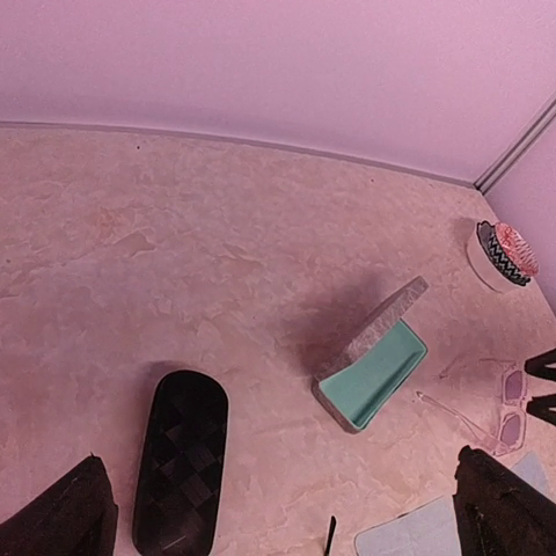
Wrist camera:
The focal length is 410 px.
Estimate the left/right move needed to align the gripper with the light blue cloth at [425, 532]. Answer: 149mm right
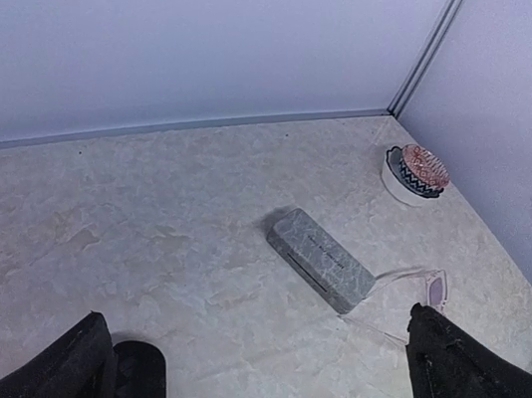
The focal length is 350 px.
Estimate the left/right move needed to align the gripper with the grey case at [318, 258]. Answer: 84mm right
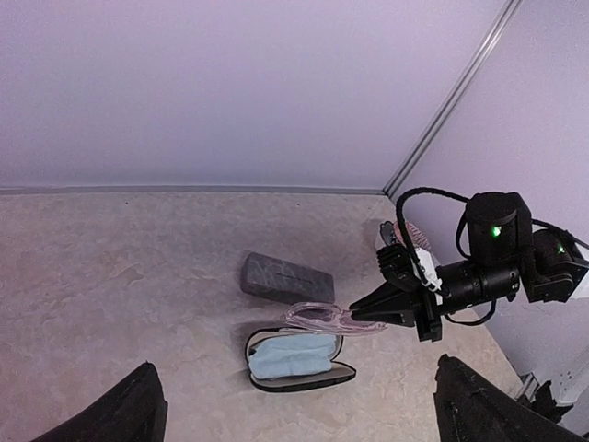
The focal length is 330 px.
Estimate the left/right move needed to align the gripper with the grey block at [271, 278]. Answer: 39mm left
